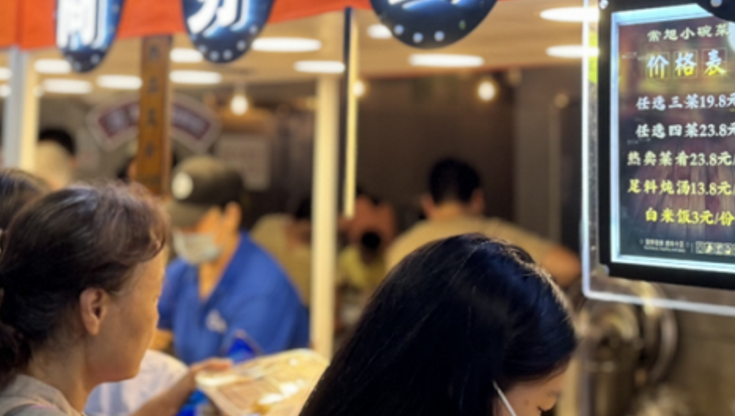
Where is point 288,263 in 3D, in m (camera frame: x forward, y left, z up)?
(7.20, 0.55, -0.39)

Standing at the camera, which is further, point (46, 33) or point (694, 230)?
point (46, 33)

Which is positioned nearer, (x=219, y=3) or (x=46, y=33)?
(x=219, y=3)

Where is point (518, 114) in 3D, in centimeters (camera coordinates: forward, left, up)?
(794, -116, 72)

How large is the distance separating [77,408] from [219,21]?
1420 mm

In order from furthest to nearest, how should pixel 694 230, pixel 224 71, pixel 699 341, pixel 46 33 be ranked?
1. pixel 699 341
2. pixel 224 71
3. pixel 46 33
4. pixel 694 230

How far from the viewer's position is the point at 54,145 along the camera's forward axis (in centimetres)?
500

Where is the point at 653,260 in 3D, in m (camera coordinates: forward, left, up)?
(1.91, -0.52, -0.10)

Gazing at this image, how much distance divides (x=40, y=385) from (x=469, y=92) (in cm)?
756

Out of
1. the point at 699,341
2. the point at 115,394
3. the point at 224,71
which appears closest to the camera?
the point at 115,394

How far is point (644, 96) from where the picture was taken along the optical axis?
1.92 meters

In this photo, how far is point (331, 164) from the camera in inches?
161

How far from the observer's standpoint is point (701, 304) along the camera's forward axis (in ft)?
6.24

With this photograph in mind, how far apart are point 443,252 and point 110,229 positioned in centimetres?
56

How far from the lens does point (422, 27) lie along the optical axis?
86.9 inches

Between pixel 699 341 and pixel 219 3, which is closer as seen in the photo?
pixel 219 3

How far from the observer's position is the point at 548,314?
1336 mm

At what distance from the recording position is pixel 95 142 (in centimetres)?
1088

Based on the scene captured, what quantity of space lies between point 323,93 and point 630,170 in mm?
2346

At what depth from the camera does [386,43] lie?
11.1 ft

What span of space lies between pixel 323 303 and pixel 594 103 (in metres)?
2.36

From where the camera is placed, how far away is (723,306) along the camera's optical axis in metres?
1.87

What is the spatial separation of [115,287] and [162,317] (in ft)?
8.20
